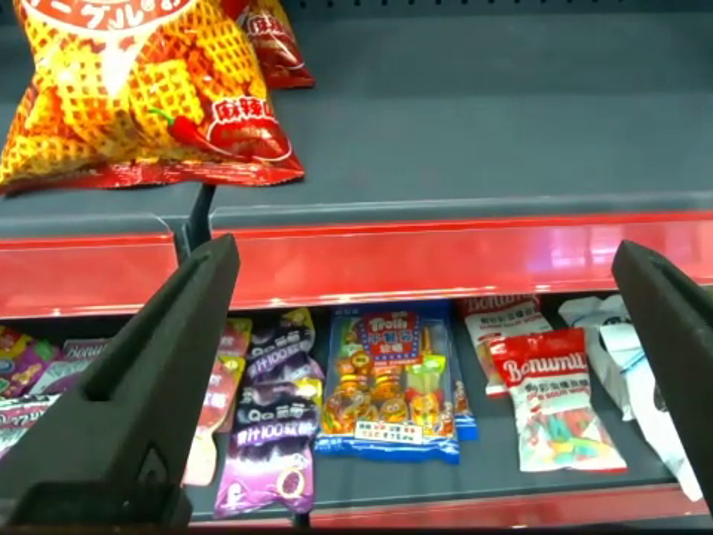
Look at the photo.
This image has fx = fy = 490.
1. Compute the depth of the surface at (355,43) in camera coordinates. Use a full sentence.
The surface at (355,43) has a depth from the camera of 41.0 cm.
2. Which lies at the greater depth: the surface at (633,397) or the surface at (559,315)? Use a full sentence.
In terms of distance to the camera, between the surface at (633,397) and the surface at (559,315) the larger belongs to the surface at (559,315).
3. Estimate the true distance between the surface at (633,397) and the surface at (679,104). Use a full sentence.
From the surface at (633,397) to the surface at (679,104) it is 36.6 cm.
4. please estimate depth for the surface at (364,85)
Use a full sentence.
The depth of the surface at (364,85) is 34.8 cm.
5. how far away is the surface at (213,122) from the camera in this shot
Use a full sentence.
The surface at (213,122) sits 24.1 cm from the camera.
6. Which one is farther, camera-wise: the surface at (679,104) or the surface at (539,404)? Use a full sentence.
Depth comparison of the surface at (679,104) and the surface at (539,404): the farther is the surface at (539,404).
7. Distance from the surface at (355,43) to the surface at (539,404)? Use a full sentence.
The straight-line distance between the surface at (539,404) and the surface at (355,43) is 44.8 cm.
